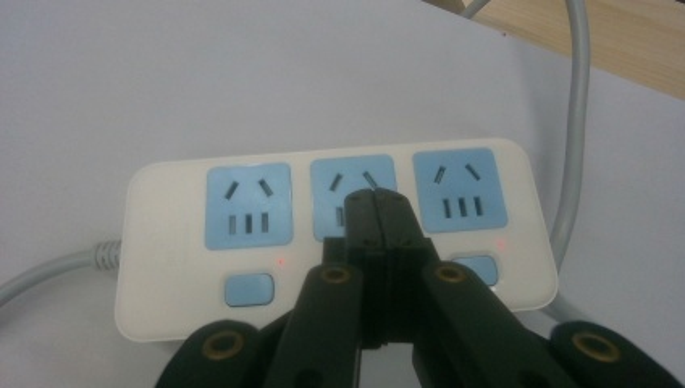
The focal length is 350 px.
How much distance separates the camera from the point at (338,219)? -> 13.7 cm
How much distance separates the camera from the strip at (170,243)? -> 13.4 cm
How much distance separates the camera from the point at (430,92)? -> 18.9 cm
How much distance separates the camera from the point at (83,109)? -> 18.6 cm
